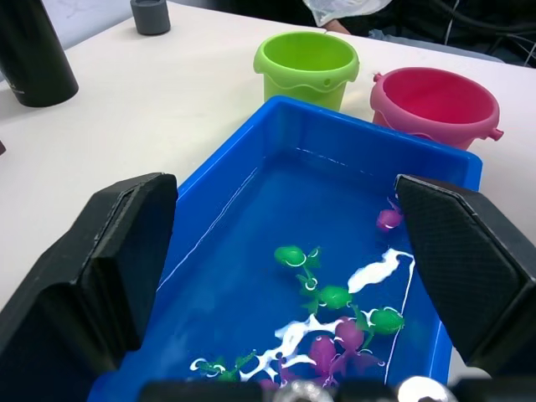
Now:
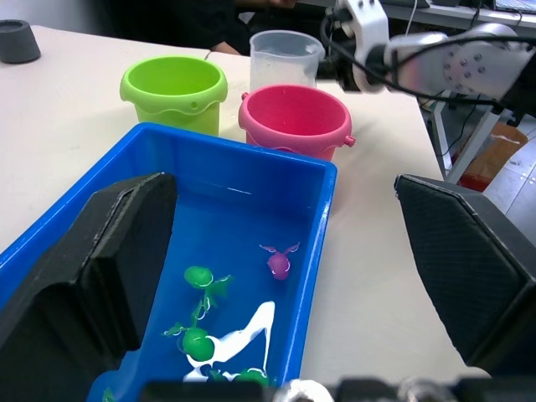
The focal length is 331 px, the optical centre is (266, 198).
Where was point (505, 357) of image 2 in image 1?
on the gripper
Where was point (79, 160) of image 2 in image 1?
[206, 127]
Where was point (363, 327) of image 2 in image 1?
hidden
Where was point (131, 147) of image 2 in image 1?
[266, 118]
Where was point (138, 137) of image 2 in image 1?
[273, 109]
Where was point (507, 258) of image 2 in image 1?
on the gripper
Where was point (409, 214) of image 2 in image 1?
on the gripper
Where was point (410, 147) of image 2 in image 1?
out of view
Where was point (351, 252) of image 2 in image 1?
hidden
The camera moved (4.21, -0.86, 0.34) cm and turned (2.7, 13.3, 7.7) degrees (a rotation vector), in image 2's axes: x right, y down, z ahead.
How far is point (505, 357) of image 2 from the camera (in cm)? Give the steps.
Same point in image 1: it moves with the camera, so can't triangulate
Estimated depth ≈ 6.2 cm
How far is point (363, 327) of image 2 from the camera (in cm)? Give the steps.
Same point in image 1: hidden, so can't triangulate
Estimated depth ≈ 26.2 cm
